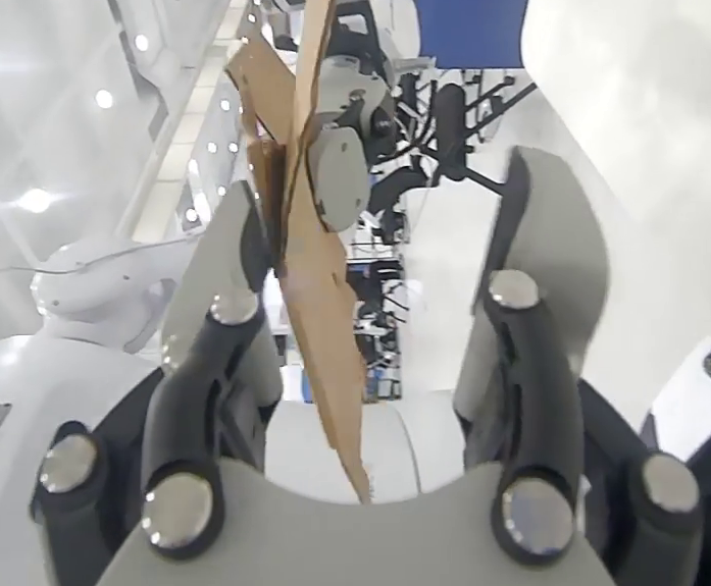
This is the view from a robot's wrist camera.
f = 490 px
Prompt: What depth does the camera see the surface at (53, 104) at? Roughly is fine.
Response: 409 cm, roughly.

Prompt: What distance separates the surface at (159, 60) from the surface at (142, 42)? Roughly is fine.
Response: I get 41 cm.

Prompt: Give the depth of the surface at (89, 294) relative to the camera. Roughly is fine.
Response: That's 52 cm.

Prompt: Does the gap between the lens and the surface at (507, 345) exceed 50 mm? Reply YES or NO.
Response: YES

